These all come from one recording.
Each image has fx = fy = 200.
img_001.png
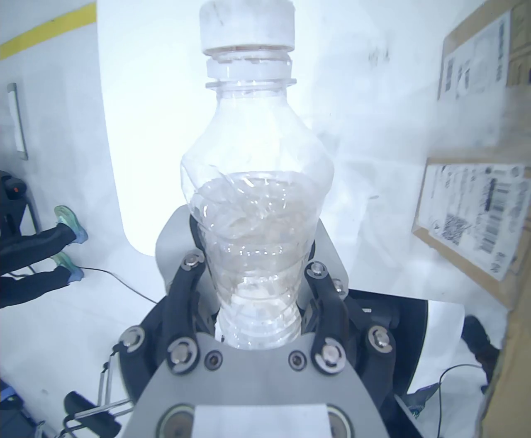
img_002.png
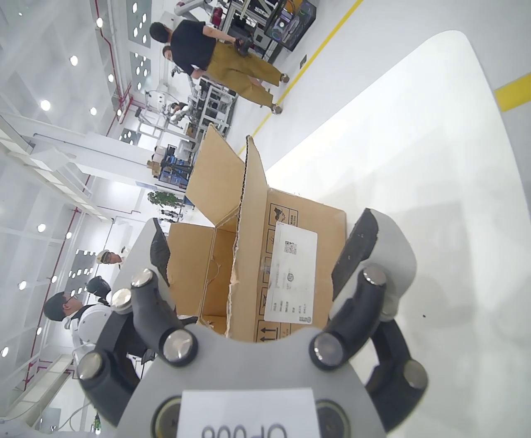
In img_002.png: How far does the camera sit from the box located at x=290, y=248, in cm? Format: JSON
{"result_cm": 26.9}
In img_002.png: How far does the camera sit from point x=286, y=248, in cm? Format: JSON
{"result_cm": 26.6}
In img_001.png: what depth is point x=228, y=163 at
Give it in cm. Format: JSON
{"result_cm": 7.5}
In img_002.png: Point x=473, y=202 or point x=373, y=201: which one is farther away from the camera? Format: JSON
{"result": "point x=373, y=201"}
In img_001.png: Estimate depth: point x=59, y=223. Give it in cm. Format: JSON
{"result_cm": 118.4}
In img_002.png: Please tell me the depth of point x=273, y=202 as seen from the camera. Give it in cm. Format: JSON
{"result_cm": 26.3}
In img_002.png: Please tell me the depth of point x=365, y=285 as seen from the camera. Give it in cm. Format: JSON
{"result_cm": 7.1}
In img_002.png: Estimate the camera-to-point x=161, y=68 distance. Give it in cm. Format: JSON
{"result_cm": 548.3}
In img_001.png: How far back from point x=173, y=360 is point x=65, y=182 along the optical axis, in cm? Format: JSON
{"result_cm": 113.2}
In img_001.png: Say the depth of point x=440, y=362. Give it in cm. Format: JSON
{"result_cm": 59.7}
